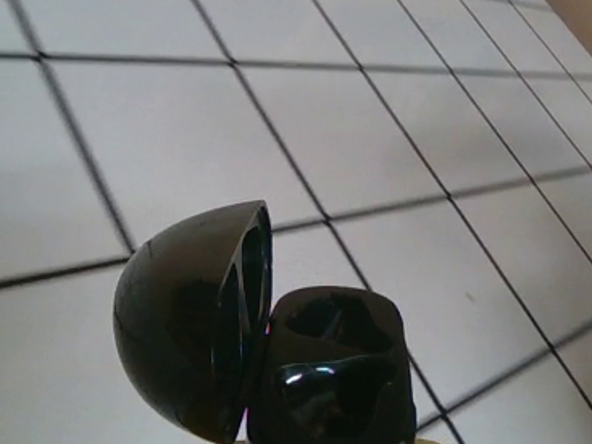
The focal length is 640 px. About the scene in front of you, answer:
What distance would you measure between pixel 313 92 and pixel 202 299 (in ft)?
0.971

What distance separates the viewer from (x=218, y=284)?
2.88 inches

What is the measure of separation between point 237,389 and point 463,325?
248mm

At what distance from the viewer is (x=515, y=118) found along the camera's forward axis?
477mm

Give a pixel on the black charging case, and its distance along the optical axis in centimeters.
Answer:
[329, 417], 7.9 centimeters

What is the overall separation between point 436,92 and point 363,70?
0.063m

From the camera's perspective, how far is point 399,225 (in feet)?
1.066

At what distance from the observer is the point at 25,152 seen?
23.4 centimetres

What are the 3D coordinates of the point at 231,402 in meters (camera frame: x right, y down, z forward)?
(-0.007, 0.020, 0.071)

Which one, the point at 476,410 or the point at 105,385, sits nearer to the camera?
the point at 105,385

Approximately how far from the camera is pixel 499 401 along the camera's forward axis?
0.286 m

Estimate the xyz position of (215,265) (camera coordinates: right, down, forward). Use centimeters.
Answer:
(-1.0, 0.5, 7.7)

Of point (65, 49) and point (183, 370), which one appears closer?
point (183, 370)

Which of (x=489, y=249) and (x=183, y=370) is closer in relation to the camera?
(x=183, y=370)

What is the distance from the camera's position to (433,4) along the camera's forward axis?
20.67 inches

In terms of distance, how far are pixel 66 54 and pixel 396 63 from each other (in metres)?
0.226

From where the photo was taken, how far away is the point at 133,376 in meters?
0.075

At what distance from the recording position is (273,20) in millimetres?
380
